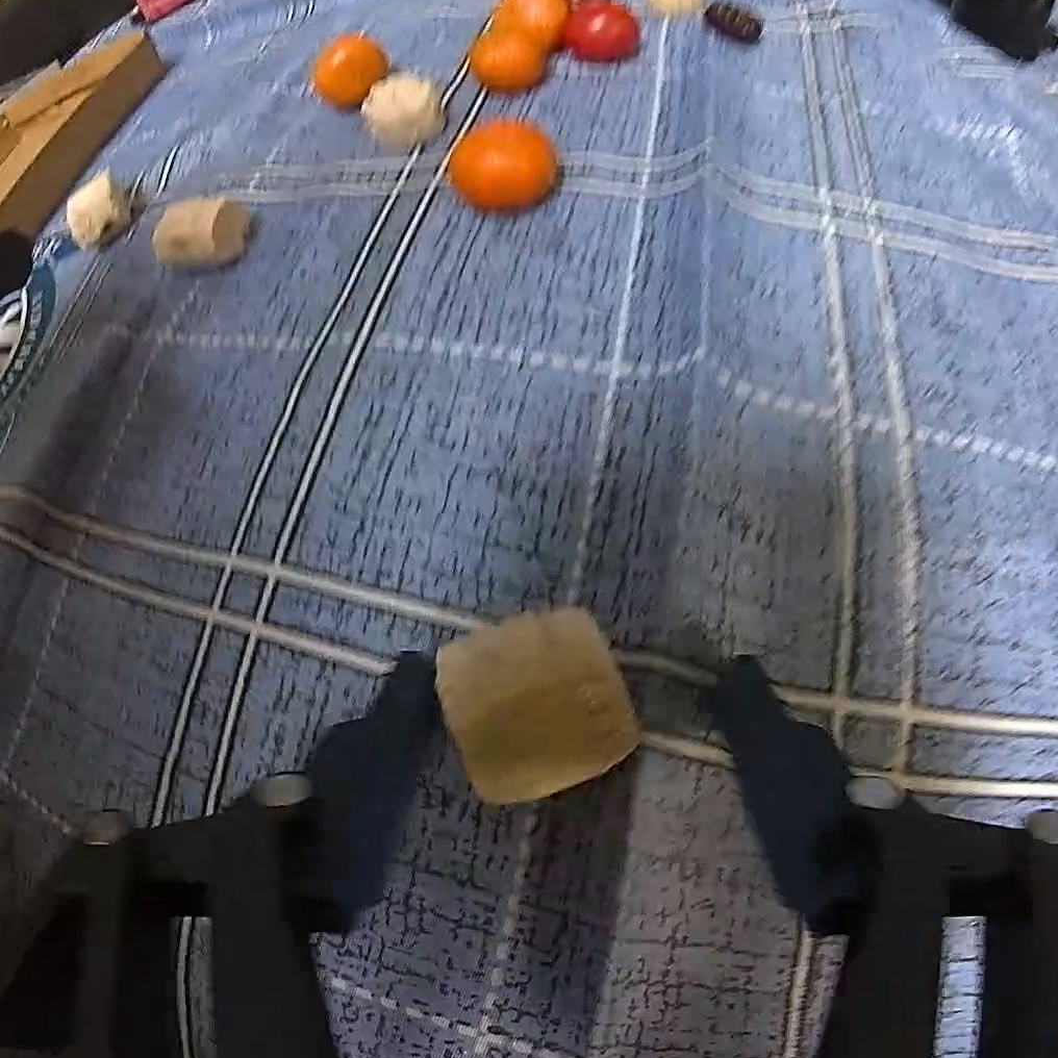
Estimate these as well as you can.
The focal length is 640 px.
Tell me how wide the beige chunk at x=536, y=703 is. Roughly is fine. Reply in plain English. Looks like 30 mm.
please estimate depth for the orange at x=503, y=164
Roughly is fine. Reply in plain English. The orange at x=503, y=164 sits about 171 mm away.
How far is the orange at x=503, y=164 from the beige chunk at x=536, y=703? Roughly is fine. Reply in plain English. About 151 mm.
